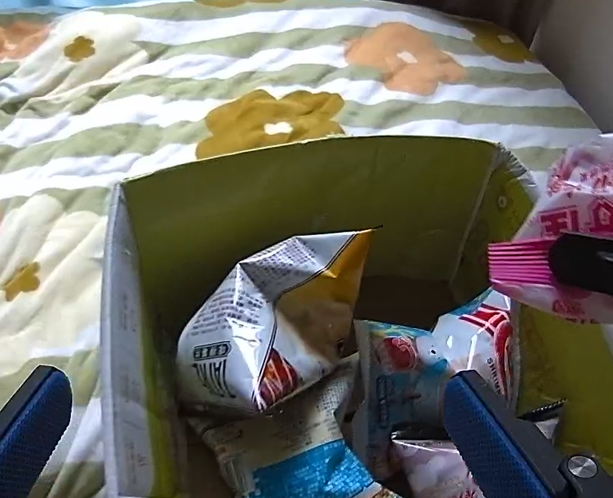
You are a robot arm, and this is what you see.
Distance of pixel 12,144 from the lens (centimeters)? I'd say 61.5 cm.
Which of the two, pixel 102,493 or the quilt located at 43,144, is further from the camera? The quilt located at 43,144 is deeper.
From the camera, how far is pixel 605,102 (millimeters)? Somewhere near 989 mm.
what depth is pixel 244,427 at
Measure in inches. I'd estimate 8.5 in.
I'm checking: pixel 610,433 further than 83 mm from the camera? yep
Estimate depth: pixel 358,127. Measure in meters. It's roughly 0.752 m from the lens.
